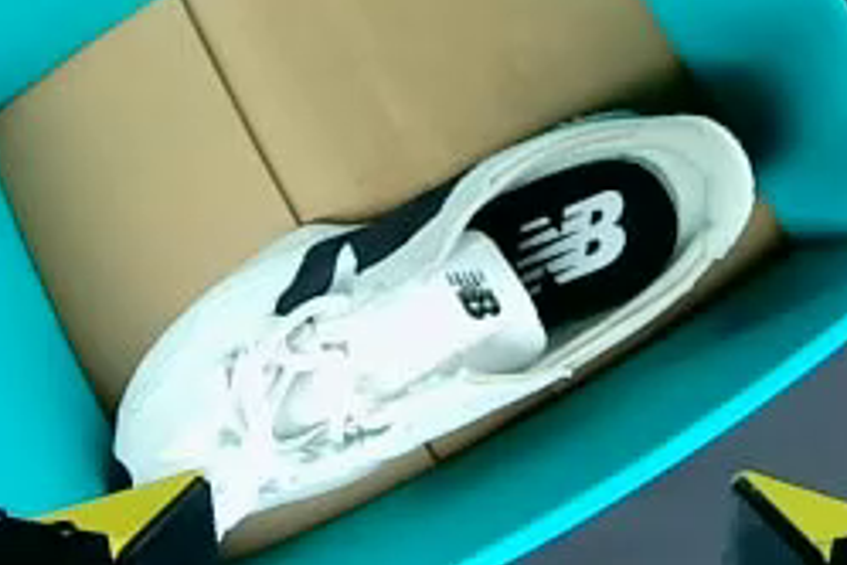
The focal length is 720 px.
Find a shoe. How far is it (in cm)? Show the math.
Pixel: (358, 342)
Endpoints: (388, 214), (483, 414)
Apparent span = sqrt((483 - 388)^2 + (414 - 214)^2) = 221 px
Physical span ≈ 8.4 cm
Distance from the camera = focal length * physical span / apparent span = 720 * 8.4 / 221 = 27.4 cm
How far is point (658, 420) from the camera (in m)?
0.234
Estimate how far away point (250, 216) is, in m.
0.341
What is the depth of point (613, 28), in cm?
35.3
